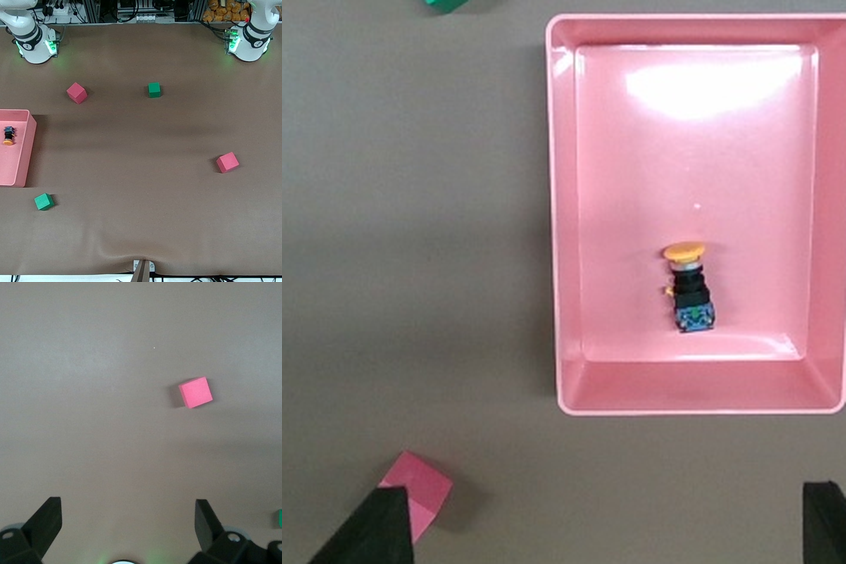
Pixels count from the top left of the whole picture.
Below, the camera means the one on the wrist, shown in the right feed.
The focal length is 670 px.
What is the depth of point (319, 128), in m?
0.608
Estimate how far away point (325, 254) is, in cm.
63.3
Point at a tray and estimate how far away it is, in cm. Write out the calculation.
Pixel: (564, 214)
Edges: (705, 14), (705, 412)
Apparent size = 412 - 14 = 398 px
Actual size ≈ 32.7 cm
Depth = focal length × actual size / apparent size = 670 × 32.7 / 398 = 55.0 cm
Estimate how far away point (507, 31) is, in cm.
59.1
